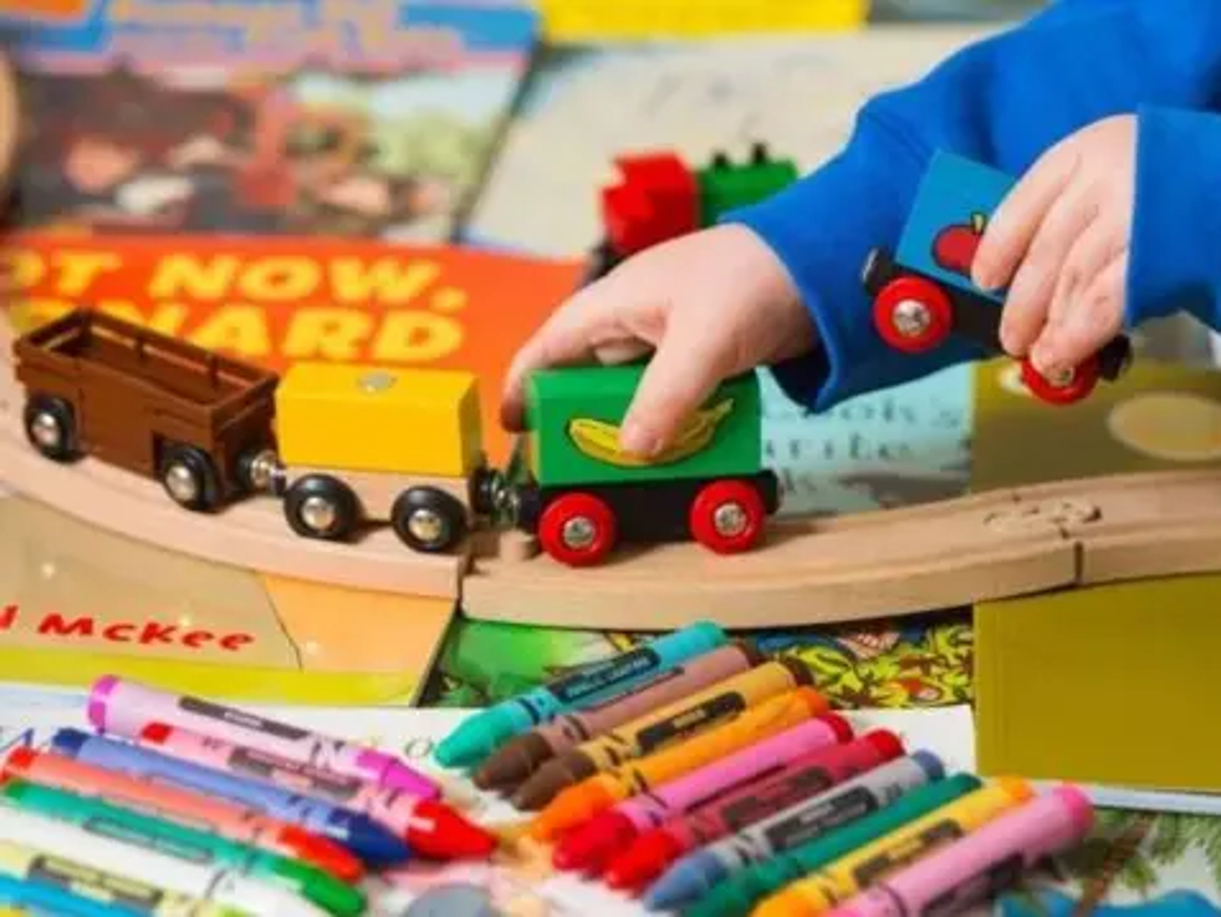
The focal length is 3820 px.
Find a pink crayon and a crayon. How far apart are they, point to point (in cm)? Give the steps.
Pink crayon: at (246, 731), depth ≈ 93.3 cm
Crayon: at (238, 793), depth ≈ 91.2 cm
Offset across the image ≈ 1.3 cm
Depth offset = 93.3 − 91.2 = 2.1 cm
Straight-line distance = √(offset across the image² + depth offset²) = √(1.3² + 2.1²) = 2.5 cm
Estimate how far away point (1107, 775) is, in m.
0.951
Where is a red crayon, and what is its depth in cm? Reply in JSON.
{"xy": [330, 788], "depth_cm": 91.6}
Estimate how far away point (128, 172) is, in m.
1.331
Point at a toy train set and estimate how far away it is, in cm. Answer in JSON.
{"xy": [394, 443], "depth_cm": 102.7}
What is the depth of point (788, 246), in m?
1.060
